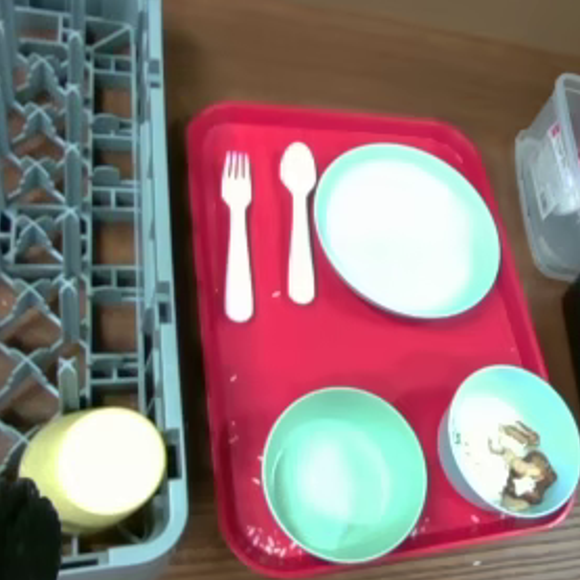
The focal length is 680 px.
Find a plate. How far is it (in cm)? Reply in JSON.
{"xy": [407, 229], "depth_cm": 64.0}
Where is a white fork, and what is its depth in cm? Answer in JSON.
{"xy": [239, 300], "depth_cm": 54.2}
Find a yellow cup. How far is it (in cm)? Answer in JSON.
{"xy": [95, 457], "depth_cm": 35.8}
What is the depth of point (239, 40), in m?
0.681
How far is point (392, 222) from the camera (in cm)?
63.7
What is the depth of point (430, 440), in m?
0.551
